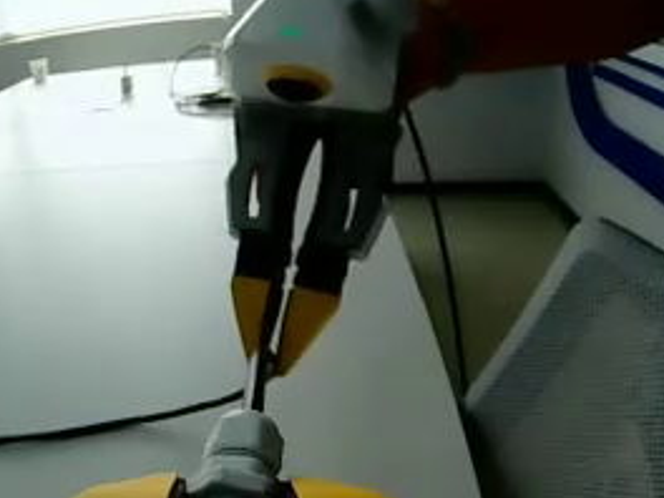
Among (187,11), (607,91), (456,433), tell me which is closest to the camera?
(456,433)

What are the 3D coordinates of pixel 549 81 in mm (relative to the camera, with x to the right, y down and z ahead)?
(1102, -801, 2400)

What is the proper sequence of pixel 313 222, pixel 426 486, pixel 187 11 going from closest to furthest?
1. pixel 313 222
2. pixel 426 486
3. pixel 187 11

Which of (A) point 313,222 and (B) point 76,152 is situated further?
(B) point 76,152

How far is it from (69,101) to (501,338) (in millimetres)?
1524

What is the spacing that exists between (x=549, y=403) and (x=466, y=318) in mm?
1530

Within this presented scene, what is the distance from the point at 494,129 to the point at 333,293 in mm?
2488

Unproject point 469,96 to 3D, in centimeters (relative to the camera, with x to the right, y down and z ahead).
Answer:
(67.7, -71.7, 244.4)

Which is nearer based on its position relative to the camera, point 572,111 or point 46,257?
point 46,257

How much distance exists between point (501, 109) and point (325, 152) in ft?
8.040

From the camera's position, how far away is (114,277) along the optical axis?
522mm

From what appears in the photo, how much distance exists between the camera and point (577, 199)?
7.627 feet

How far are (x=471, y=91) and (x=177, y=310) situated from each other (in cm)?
227.2

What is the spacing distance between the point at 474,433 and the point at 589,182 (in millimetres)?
2135

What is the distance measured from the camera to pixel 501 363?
35.9 centimetres

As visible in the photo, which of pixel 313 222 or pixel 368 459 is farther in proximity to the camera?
pixel 368 459

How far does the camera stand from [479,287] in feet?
6.418

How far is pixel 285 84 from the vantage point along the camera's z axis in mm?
214

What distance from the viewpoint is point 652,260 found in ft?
0.871

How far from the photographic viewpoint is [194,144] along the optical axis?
0.930 metres

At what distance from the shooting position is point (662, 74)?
154.2cm

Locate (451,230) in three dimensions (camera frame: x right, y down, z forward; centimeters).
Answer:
(54.0, -8.3, 236.4)

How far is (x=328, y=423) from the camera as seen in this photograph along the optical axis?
1.188ft
